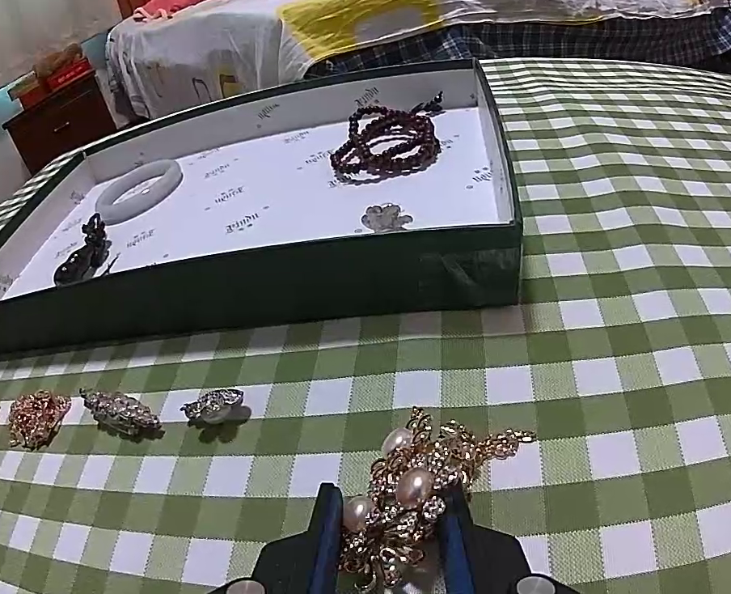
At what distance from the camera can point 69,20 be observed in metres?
1.76

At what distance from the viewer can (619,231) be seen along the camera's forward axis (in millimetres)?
195

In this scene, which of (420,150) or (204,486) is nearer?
(204,486)

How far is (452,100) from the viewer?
31.7 centimetres

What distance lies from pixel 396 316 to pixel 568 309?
0.205 ft

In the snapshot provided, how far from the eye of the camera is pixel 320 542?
0.279ft

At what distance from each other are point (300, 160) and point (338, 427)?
201mm

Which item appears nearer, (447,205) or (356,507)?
(356,507)

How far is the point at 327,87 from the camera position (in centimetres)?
32.7

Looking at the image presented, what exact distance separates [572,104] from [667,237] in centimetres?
16.5

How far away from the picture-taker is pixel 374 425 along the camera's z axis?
14.6cm

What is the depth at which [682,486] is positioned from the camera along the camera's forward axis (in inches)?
4.25

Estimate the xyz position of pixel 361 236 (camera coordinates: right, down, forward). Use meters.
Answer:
(-0.001, -0.019, 0.157)

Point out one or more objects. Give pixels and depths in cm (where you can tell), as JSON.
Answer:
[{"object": "maroon bead bracelet", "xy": [384, 142]}, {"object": "white bangle", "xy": [141, 187]}, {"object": "small silver flower", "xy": [384, 219]}, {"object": "gold pearl brooch", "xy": [424, 487], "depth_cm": 11.3}]

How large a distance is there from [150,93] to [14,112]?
109.0cm

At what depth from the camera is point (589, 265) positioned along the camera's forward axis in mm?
182

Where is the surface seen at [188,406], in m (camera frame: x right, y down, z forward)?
(-0.061, 0.036, 0.159)

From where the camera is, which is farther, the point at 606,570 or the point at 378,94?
the point at 378,94
